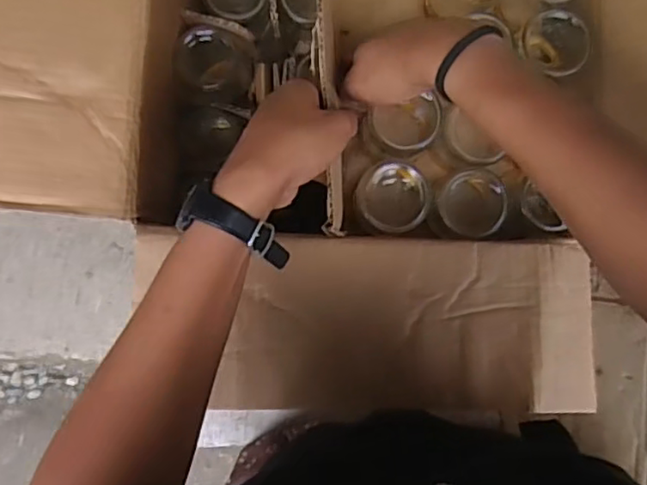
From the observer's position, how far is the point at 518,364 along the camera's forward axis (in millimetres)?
445

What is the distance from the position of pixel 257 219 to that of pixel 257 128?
57 mm

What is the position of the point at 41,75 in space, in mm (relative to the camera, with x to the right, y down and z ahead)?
(-200, -120, 449)

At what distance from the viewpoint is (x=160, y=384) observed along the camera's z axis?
12.77 inches

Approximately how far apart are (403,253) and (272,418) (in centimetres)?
29.6

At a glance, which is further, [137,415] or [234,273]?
[234,273]

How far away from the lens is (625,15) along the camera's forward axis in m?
0.439

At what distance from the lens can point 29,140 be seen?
44.3 cm

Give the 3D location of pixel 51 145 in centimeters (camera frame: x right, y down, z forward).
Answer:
(-19.2, -6.9, 44.7)

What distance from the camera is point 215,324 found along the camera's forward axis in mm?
352

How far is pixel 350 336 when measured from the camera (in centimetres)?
45.3

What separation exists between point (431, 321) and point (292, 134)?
18.4 centimetres

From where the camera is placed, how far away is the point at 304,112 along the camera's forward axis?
0.381 metres

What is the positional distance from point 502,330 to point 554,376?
0.169ft

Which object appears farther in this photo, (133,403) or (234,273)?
(234,273)

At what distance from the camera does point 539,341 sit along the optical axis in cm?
44.5

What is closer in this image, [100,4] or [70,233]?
[100,4]

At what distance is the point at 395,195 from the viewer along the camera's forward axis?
462 mm

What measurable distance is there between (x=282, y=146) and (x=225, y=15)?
259 mm

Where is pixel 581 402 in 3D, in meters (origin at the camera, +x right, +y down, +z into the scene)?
(0.195, 0.121, 0.443)

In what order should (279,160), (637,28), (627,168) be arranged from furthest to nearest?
(637,28)
(279,160)
(627,168)

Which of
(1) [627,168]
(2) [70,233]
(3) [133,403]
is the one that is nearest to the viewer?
(1) [627,168]

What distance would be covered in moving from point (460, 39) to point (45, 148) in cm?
29.8
